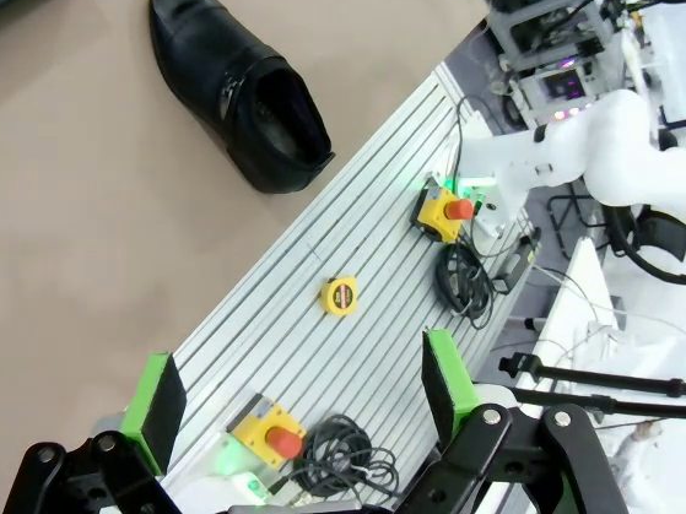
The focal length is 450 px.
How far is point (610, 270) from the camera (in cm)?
277.1
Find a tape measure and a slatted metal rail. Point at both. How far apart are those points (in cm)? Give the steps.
Tape measure: at (339, 295), depth ≈ 69.7 cm
Slatted metal rail: at (318, 344), depth ≈ 69.3 cm
Gap across the image ≈ 8.5 cm
Depth gap = 69.7 − 69.3 = 0.4 cm
Distance = √(gap across the image² + depth gap²) = √(8.5² + 0.4²) = 8.5 cm
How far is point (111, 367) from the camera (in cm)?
39.6
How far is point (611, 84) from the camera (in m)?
2.13
